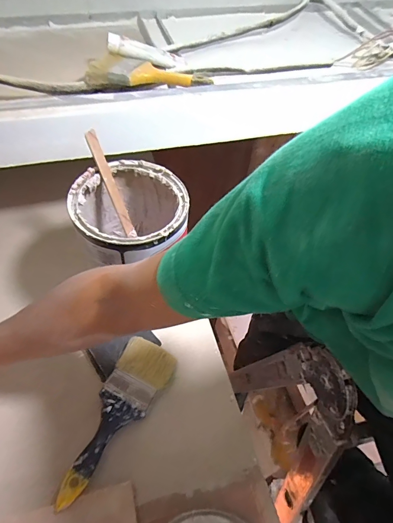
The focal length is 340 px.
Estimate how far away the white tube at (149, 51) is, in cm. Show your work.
Edges: (107, 41), (183, 65)
Real size parallel to the image plane: about 15.5 cm
Size in pixels = sqrt((183 - 107)^2 + (65 - 41)^2) = 80 px
Depth = focal length * real size / size in pixels = 340 * 15.5 / 80 = 65.9 cm
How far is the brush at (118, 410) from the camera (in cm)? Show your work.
Edges: (154, 343), (58, 512)
Real size parallel to the image plane: about 27.1 cm
Size in pixels = sqrt((154 - 58)^2 + (512 - 343)^2) = 194 px
Depth = focal length * real size / size in pixels = 340 * 27.1 / 194 = 47.5 cm
